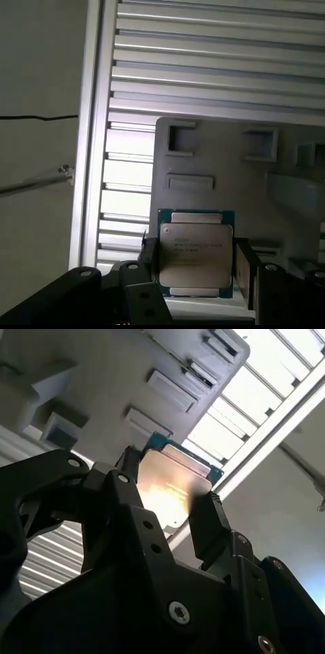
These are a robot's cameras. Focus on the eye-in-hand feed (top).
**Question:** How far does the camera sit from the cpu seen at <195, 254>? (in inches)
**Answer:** 6.1 in from the camera.

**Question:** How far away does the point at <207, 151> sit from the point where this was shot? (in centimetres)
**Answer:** Maybe 33.6 cm.

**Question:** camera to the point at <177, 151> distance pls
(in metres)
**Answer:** Maybe 0.314 m.

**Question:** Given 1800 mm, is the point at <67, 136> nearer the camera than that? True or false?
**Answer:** true

